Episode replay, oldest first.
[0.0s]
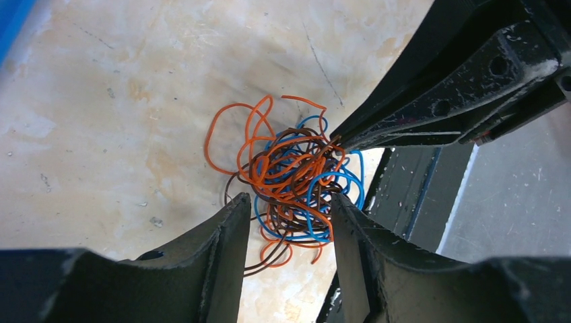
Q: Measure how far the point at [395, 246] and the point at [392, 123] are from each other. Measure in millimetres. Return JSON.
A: {"estimate_mm": 100}
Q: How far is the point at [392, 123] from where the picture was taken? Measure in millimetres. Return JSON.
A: {"estimate_mm": 164}
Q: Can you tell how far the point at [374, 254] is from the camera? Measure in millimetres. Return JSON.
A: {"estimate_mm": 73}
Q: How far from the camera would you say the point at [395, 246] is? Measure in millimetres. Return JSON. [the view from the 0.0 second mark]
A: {"estimate_mm": 80}
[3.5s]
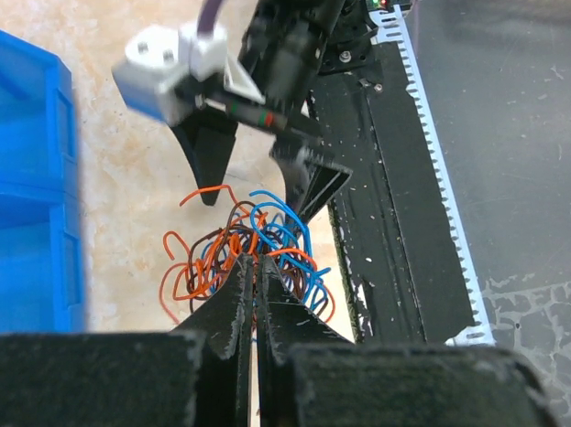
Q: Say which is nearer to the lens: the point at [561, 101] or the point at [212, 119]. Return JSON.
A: {"estimate": "point at [212, 119]"}
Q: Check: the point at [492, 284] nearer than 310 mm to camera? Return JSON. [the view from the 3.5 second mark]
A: {"estimate": false}
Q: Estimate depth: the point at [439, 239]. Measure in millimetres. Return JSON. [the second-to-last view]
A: {"estimate_mm": 325}
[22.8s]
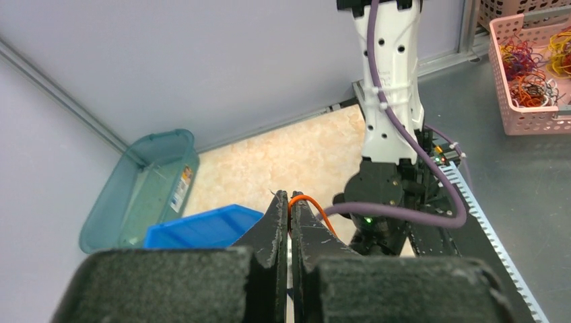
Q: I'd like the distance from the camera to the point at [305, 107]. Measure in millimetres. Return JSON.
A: {"estimate_mm": 853}
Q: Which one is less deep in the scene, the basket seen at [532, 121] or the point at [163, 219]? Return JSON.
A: {"estimate": "basket seen at [532, 121]"}
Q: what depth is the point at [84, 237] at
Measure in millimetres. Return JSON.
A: {"estimate_mm": 691}
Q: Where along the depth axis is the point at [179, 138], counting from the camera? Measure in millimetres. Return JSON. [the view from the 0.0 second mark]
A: {"estimate_mm": 193}
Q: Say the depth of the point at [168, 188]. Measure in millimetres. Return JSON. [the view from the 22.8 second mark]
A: {"estimate_mm": 822}
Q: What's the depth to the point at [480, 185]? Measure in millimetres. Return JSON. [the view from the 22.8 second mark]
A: {"estimate_mm": 537}
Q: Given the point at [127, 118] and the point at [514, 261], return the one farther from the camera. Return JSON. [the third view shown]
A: {"estimate": "point at [127, 118]"}
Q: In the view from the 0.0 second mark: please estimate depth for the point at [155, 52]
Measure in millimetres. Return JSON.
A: {"estimate_mm": 181}
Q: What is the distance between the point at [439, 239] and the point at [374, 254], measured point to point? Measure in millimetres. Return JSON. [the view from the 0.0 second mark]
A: {"estimate_mm": 298}
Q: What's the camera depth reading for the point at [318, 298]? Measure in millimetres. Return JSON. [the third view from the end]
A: {"estimate_mm": 264}
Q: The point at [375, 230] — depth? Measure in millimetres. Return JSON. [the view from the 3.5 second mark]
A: {"estimate_mm": 430}
